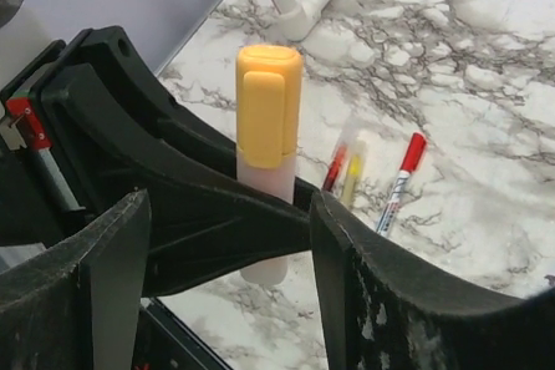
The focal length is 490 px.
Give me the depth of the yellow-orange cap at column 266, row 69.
16.7cm
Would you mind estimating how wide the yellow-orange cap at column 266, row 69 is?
2.2cm
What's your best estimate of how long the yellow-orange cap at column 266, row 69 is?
4.7cm
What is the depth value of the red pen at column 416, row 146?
46.5cm
